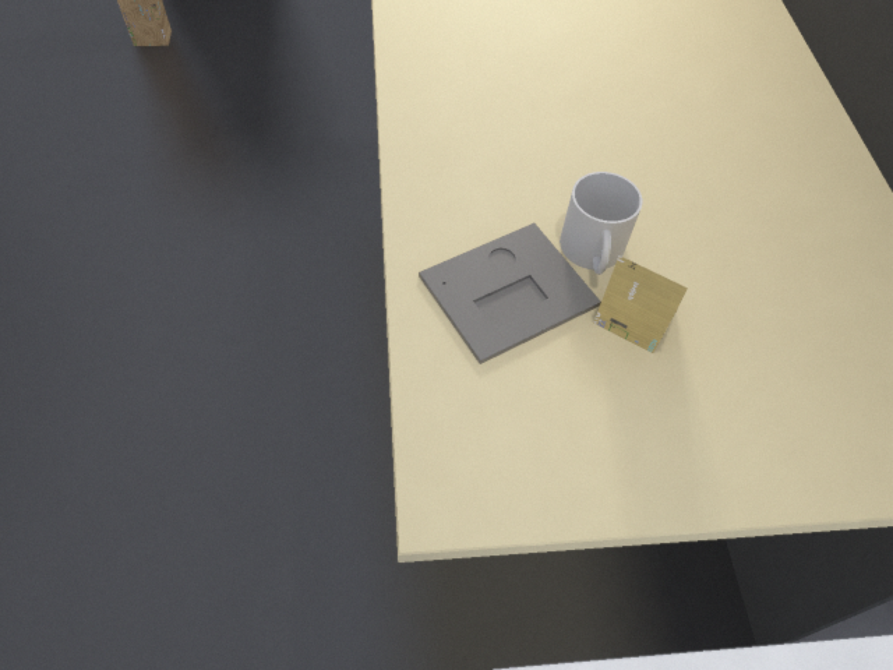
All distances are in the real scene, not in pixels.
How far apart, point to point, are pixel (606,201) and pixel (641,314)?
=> 8 inches
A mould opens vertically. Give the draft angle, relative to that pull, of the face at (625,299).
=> 0°
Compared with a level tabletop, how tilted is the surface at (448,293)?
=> 0°
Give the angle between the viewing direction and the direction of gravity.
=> 33°
